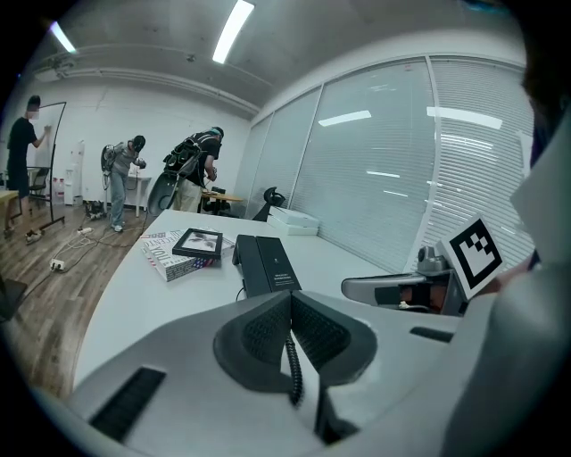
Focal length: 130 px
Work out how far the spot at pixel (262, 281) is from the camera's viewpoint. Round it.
0.25 m
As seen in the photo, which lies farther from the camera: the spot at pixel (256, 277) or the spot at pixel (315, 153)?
the spot at pixel (315, 153)
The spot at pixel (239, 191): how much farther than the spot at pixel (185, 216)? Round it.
2.08 m
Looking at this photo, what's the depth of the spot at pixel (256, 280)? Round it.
0.25 m
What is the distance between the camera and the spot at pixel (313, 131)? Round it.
1.18 m
